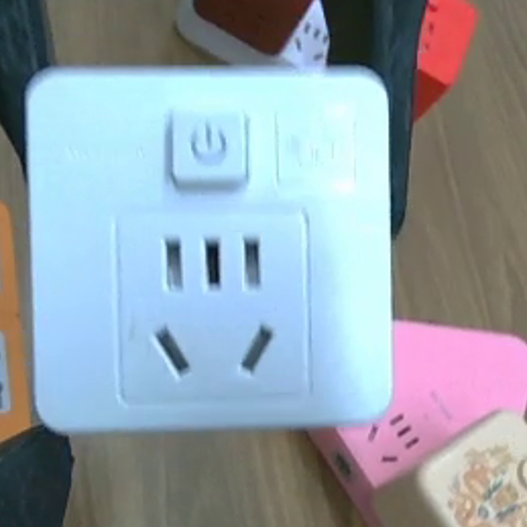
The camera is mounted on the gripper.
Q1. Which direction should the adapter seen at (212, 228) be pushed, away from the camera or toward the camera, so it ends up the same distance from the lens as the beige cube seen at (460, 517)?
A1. Away from the camera.

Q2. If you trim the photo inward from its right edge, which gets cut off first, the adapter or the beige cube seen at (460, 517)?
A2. The beige cube.

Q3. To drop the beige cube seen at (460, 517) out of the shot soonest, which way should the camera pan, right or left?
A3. Left.

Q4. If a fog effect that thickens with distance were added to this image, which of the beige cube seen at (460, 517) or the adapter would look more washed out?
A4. The beige cube.

